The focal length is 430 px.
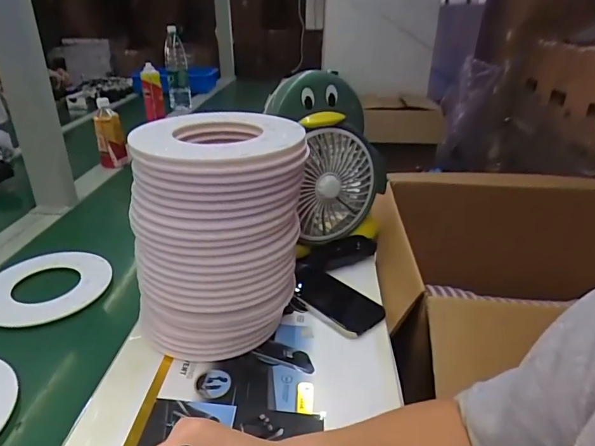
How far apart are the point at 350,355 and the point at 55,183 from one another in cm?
77.6

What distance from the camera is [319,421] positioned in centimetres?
45.3

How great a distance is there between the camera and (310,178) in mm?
674

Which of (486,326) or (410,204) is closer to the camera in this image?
(486,326)

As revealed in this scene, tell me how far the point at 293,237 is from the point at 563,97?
1925 mm

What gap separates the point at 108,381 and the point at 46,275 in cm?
28.8

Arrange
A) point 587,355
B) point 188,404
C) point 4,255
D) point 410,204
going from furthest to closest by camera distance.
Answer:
point 410,204
point 4,255
point 188,404
point 587,355

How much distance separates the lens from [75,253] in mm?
722

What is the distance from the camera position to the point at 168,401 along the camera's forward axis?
1.521ft

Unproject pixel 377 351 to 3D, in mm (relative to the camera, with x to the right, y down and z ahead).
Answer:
(101, 164, 562)

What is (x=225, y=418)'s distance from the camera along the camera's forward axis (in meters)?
0.455

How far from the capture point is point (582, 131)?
1853 millimetres

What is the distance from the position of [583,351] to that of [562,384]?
0.092 feet

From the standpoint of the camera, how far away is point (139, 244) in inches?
18.20

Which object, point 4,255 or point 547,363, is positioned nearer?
point 547,363

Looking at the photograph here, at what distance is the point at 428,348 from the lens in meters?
0.577

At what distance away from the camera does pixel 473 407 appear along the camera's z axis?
382mm

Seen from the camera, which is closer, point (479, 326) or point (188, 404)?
point (188, 404)

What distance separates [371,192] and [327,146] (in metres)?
0.134

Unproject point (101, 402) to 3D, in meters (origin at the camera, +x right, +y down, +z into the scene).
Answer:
(-0.212, 0.194, 0.448)

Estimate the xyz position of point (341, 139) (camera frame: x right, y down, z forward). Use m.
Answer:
(0.070, -0.133, 0.696)

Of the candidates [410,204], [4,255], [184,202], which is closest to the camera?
[184,202]

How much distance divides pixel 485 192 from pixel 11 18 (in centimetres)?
100.1
